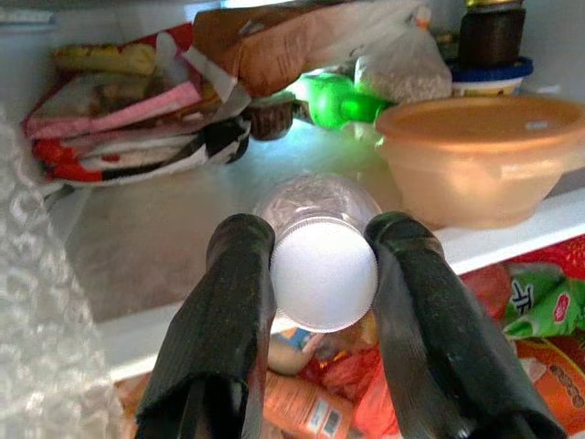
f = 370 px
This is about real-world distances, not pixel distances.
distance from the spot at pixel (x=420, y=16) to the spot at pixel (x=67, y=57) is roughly 381 millimetres
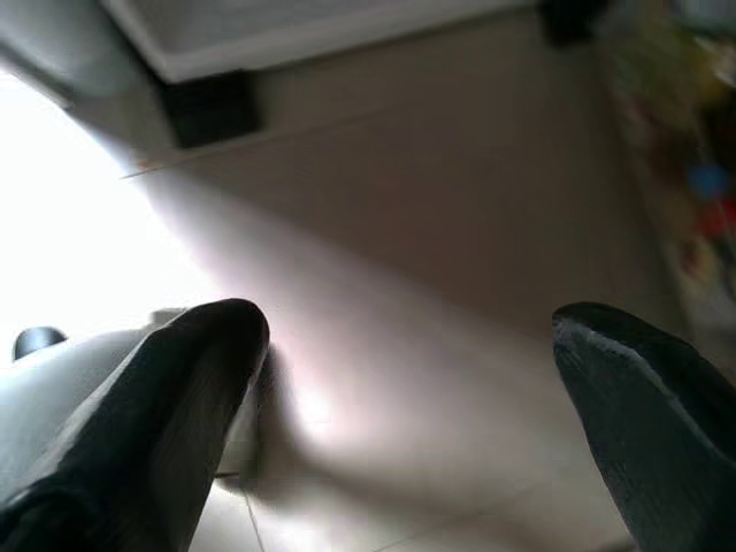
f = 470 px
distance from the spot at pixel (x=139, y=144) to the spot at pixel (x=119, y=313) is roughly 214 millimetres
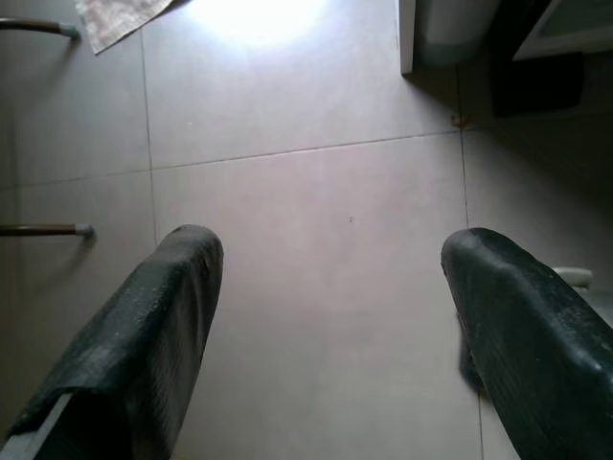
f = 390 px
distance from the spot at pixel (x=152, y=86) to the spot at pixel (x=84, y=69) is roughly 176 millimetres
